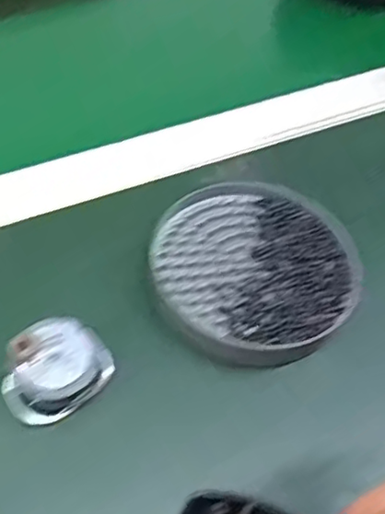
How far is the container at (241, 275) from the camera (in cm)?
35.3
